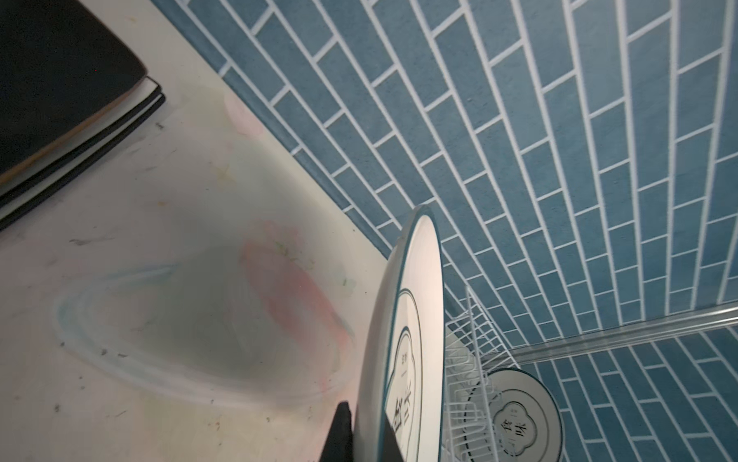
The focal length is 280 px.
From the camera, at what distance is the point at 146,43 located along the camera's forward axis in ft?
0.881

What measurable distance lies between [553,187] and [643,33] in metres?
0.180

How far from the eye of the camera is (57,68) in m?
0.159

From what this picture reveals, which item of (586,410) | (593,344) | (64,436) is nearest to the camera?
(64,436)

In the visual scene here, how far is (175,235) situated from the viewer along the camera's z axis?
215 millimetres

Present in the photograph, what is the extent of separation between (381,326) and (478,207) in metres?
0.439

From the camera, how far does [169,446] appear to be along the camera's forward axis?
0.158 meters

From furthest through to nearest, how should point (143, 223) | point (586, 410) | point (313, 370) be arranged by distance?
point (586, 410)
point (313, 370)
point (143, 223)

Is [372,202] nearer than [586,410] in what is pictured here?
Yes

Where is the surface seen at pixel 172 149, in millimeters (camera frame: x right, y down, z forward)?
(-175, -67, 245)

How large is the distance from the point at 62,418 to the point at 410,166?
416 millimetres

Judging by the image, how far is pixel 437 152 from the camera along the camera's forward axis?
41.7cm

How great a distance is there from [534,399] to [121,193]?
59.7 cm

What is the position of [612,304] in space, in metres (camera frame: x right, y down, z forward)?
(0.537, 0.154, 0.627)

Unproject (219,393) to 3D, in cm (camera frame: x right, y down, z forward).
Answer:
(-11.2, 11.3, 19.4)

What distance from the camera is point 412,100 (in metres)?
0.373

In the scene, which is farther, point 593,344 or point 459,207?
point 593,344

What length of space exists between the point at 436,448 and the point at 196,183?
28.0 cm

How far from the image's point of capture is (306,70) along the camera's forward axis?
0.357 m

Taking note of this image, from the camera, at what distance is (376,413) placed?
0.218ft

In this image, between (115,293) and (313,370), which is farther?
(313,370)

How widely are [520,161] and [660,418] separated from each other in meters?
0.618

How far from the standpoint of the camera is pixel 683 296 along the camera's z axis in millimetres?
596
